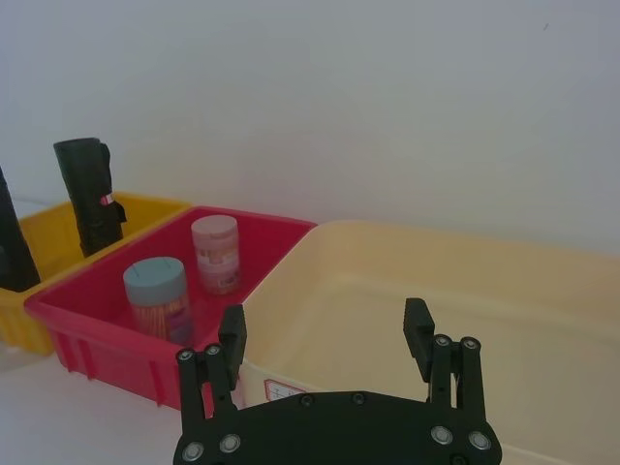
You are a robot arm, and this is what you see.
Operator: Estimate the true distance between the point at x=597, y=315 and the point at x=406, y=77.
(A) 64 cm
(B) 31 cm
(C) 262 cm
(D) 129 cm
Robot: (B) 31 cm
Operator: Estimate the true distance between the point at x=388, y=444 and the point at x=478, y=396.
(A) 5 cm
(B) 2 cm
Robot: (A) 5 cm
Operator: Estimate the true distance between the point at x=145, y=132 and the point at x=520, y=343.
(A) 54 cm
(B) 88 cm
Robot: (A) 54 cm
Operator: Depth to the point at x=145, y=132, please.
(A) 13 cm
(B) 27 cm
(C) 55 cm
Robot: (C) 55 cm
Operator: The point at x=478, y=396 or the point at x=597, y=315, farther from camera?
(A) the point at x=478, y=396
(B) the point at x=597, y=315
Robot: (B) the point at x=597, y=315
